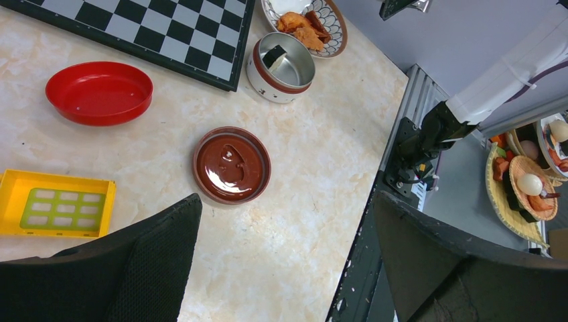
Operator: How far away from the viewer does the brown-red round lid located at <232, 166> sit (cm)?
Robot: 43.3 centimetres.
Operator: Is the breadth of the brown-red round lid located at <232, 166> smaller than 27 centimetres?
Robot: Yes.
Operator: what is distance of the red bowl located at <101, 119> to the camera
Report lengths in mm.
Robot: 320 millimetres.
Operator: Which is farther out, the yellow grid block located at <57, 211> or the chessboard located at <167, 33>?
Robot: The chessboard.
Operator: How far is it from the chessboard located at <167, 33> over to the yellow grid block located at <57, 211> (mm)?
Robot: 285 millimetres.
